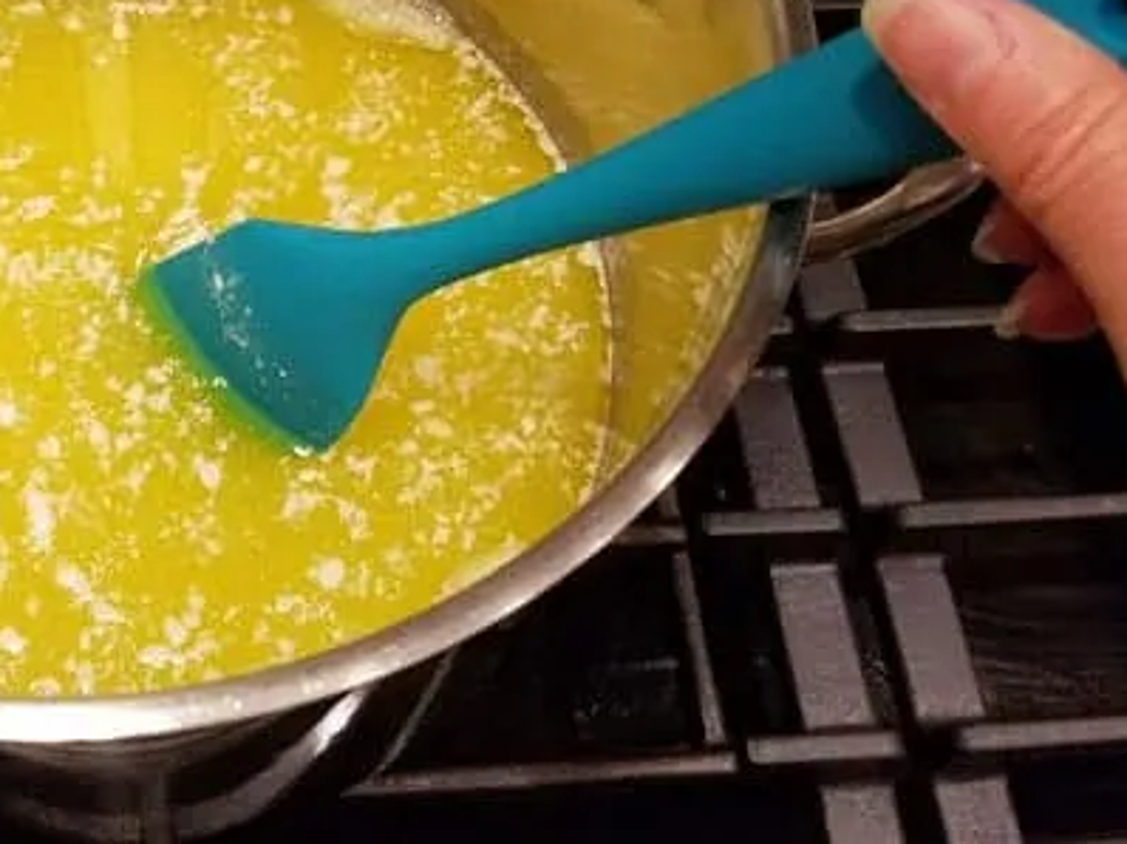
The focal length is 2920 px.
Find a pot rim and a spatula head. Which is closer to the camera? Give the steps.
Pot rim: pixel (24, 709), depth ≈ 46.3 cm
Spatula head: pixel (281, 321), depth ≈ 59.6 cm
Compare the depths: 46.3 < 59.6
Answer: pot rim
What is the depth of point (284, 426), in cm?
61.5
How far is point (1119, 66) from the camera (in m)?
0.466
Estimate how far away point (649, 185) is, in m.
0.531
